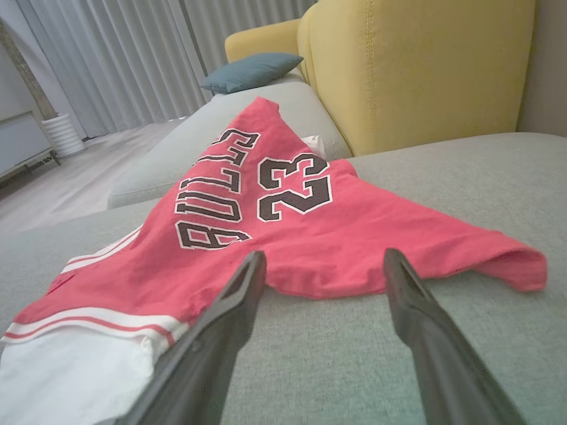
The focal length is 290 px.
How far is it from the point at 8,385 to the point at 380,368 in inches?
9.76

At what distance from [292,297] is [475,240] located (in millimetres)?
130

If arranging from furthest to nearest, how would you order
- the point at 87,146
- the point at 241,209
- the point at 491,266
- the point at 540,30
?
the point at 87,146 → the point at 540,30 → the point at 241,209 → the point at 491,266

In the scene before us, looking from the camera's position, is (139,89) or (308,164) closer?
(308,164)

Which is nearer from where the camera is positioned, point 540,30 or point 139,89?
point 540,30

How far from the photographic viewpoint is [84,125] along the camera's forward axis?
383.6 cm

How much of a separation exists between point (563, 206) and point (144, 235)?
1.228ft

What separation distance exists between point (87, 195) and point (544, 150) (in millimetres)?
2160

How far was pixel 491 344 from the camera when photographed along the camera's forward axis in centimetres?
14.3

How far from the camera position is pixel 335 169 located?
0.997ft

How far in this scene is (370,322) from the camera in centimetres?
17.3

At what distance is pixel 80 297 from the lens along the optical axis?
24.4cm

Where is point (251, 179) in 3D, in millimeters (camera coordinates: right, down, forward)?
(-33, -34, 319)

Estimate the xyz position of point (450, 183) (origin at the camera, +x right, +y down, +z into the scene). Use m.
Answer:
(0.175, -0.031, 0.289)

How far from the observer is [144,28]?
3.359m

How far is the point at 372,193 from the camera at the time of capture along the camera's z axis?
0.811 ft

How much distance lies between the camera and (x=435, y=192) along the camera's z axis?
0.280 meters
